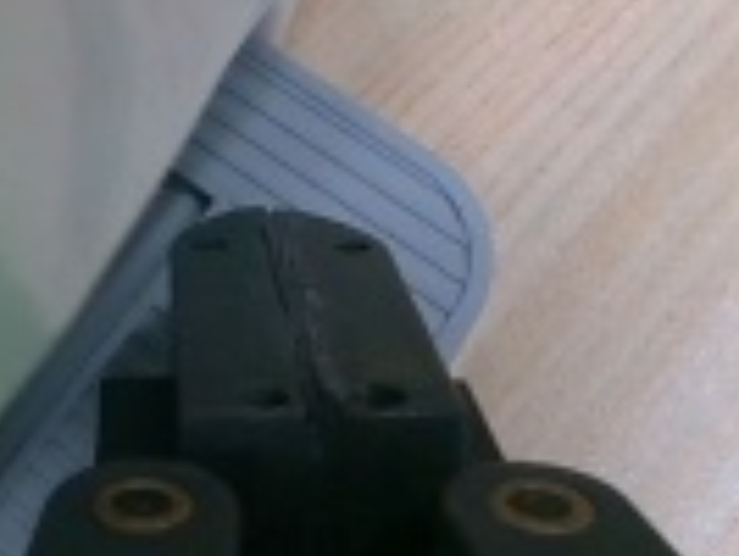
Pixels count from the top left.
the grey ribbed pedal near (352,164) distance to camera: 0.133 m
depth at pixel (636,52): 0.139 m
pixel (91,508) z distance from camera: 0.070 m
